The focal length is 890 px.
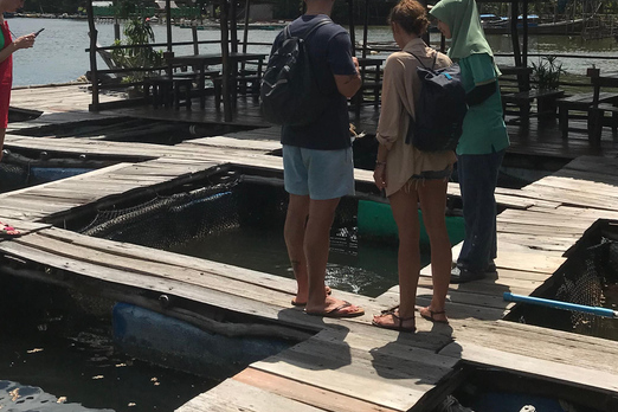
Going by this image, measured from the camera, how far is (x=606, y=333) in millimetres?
5854

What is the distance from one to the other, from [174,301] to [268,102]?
147cm

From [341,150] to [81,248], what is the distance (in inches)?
94.7

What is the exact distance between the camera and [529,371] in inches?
153

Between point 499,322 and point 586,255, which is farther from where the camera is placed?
point 586,255

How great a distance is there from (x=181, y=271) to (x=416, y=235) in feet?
6.08

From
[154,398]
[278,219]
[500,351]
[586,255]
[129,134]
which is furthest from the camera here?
[129,134]

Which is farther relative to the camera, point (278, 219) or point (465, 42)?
point (278, 219)

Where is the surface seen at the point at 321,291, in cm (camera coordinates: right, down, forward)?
(6, 43, 450)

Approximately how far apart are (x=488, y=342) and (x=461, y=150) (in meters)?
1.08

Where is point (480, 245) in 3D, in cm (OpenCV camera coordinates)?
(96, 22, 503)

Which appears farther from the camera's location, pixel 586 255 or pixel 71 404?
pixel 586 255

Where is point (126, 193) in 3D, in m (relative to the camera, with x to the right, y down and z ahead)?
(-1.51, -0.10, 7.36)

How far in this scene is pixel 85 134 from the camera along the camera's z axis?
11638mm

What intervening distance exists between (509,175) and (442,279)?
16.9 ft

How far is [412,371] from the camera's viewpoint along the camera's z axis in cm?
387

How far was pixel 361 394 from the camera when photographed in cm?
366

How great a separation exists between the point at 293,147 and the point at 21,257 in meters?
2.32

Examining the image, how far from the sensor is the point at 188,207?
786 centimetres

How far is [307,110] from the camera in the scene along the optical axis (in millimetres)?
4036

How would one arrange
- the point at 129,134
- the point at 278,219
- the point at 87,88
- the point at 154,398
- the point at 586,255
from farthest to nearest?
the point at 87,88
the point at 129,134
the point at 278,219
the point at 586,255
the point at 154,398

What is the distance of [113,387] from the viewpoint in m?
5.03

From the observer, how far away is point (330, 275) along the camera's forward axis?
7124mm
